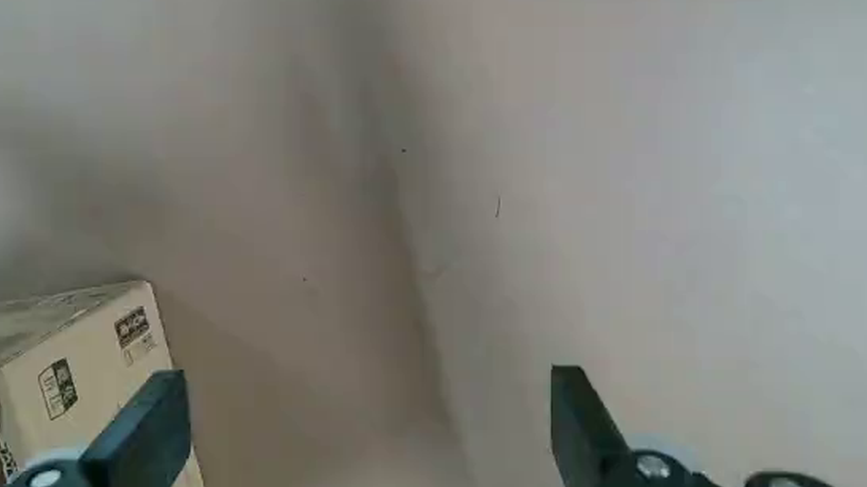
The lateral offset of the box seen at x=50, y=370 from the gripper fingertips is 25.3 cm left.
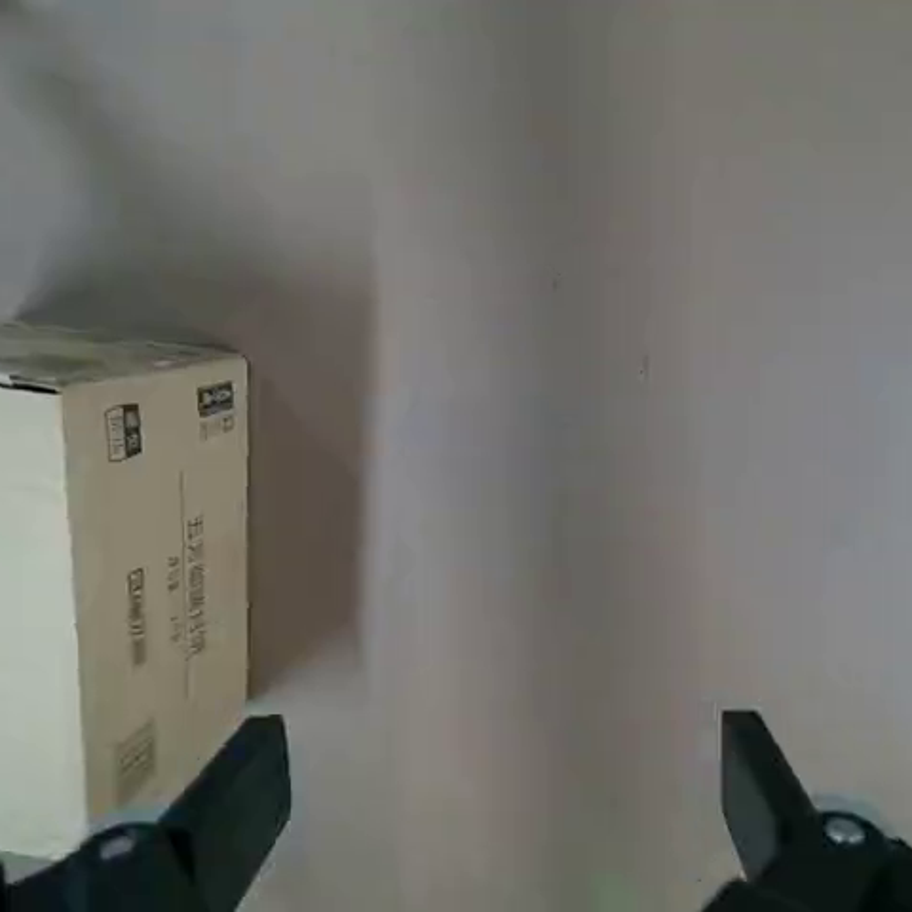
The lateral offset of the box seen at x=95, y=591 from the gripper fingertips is 29.0 cm left.
